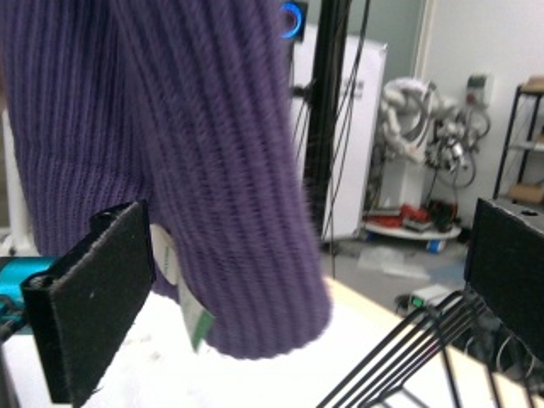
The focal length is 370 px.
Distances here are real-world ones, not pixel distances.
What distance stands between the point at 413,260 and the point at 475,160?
1248 millimetres

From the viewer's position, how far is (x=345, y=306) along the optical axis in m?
0.529

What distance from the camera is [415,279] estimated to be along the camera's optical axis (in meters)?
2.202

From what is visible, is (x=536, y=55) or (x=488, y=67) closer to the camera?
(x=536, y=55)

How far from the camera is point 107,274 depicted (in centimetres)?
7.6

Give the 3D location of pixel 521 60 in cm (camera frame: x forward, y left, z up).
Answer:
(284.3, -192.5, 111.1)

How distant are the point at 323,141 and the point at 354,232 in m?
1.314

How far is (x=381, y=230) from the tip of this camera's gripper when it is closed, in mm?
2739

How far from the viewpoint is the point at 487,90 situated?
3.047 meters

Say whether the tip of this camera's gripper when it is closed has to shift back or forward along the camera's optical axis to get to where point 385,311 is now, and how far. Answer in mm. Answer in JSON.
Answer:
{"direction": "forward", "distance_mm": 426}

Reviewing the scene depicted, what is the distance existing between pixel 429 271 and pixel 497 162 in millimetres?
1303

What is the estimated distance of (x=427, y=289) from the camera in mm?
2086

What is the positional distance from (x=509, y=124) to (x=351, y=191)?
1386mm

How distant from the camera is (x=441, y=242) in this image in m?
2.761

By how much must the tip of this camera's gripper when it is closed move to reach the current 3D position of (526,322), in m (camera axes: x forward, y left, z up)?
(-0.032, -0.048, -0.018)

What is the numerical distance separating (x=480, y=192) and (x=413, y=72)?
4.164ft

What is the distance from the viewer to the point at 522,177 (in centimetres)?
290.1

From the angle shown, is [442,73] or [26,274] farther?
[442,73]

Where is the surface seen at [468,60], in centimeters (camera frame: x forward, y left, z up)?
(317.6, -169.4, 124.0)

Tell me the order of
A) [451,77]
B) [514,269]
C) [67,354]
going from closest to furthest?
[67,354] → [514,269] → [451,77]

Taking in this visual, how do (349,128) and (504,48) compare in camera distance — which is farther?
(504,48)

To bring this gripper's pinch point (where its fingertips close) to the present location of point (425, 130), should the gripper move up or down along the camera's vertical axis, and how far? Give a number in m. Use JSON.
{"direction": "up", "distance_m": 0.559}

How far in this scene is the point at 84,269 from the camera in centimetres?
6.8

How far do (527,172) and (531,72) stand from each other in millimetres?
759

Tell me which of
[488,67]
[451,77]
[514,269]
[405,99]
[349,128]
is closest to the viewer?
[514,269]

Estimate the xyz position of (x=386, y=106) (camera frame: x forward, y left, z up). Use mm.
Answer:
(2692, -836, 713)

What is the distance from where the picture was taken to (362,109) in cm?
224.4
